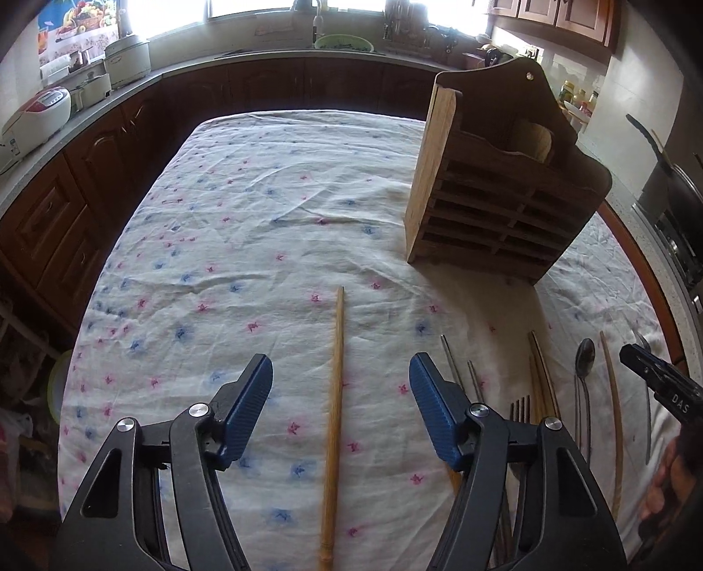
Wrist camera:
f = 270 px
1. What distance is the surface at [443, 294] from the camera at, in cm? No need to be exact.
The surface at [443, 294] sits about 20 cm away.
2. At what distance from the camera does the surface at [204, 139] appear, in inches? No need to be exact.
13 in from the camera.
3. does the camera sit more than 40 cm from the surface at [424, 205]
No.
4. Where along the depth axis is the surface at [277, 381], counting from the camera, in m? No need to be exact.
About 0.15 m.
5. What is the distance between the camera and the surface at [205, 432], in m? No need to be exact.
0.07 m.
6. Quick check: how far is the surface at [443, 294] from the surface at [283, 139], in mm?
Estimated: 298 mm.
